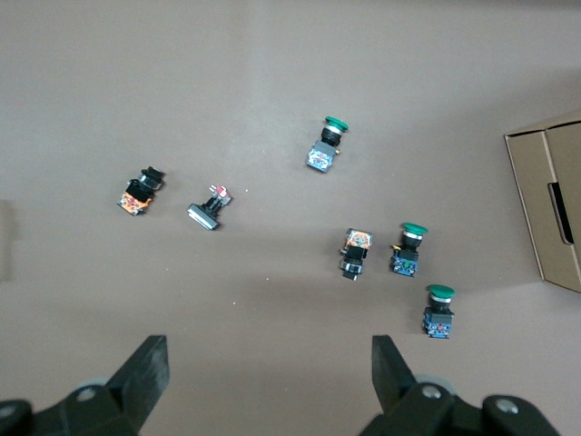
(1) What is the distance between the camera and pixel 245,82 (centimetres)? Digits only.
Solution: 53.3
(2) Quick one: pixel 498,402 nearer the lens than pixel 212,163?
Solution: yep
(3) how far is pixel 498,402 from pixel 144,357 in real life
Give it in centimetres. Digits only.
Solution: 11.8
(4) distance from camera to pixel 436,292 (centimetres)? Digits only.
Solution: 53.8
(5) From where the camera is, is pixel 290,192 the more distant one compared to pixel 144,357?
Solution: yep
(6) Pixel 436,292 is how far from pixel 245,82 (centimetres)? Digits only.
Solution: 43.4
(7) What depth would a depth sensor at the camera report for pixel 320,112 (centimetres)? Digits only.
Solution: 53.5
